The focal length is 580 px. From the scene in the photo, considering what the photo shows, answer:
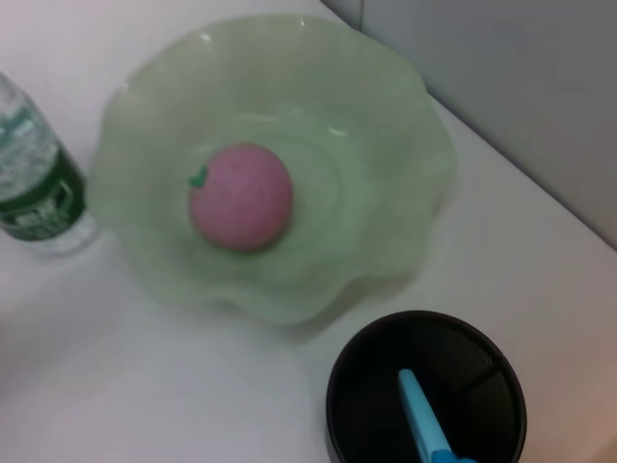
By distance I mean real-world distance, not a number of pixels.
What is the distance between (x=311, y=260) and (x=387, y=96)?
12.0 cm

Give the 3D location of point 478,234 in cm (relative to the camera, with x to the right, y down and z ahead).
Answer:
(10.9, 0.1, 38.9)

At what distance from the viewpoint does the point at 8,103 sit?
282 millimetres

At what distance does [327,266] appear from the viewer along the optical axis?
36.3 centimetres

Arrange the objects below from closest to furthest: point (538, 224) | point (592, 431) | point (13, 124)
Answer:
1. point (13, 124)
2. point (592, 431)
3. point (538, 224)

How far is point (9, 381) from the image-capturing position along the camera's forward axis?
1.141 feet

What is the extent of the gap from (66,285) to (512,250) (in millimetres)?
288

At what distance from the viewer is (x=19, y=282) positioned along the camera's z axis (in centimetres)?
37.5

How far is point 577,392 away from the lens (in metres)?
0.35

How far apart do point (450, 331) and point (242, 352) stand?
0.467 ft

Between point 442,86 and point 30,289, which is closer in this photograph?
point 30,289

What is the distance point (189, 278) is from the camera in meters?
0.34

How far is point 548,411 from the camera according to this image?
1.120 feet

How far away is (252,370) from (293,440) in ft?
0.15

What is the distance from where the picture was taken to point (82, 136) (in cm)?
42.3

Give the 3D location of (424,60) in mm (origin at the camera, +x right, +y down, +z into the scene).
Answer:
(80, -126, 426)

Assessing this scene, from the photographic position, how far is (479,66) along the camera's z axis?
0.38 metres

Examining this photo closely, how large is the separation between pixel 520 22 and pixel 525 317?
6.91 inches

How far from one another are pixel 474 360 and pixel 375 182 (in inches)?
6.44

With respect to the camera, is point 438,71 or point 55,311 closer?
point 55,311

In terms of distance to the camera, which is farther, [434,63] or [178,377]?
[434,63]

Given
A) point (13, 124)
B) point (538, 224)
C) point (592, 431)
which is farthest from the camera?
point (538, 224)

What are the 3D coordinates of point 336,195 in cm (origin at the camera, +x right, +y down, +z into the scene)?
(1.5, -2.6, 39.9)
